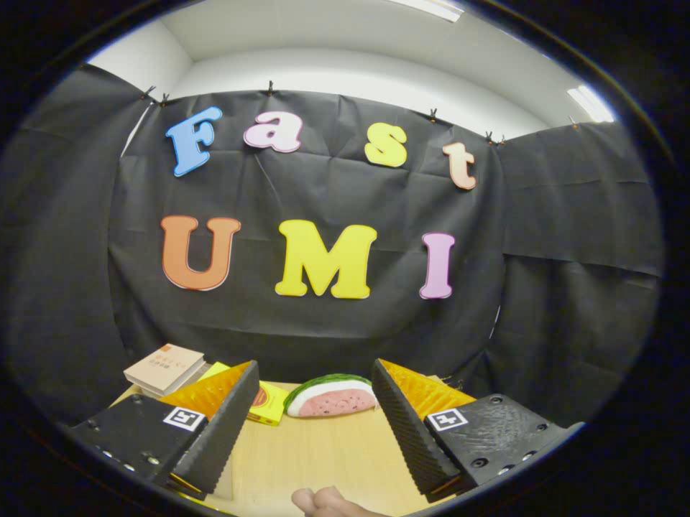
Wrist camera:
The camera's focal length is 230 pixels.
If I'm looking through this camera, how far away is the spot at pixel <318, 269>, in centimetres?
78.3 cm or so.
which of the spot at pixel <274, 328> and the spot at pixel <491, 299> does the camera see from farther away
The spot at pixel <491, 299> lies farther out.
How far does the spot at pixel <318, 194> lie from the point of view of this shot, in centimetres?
76.6 cm or so.
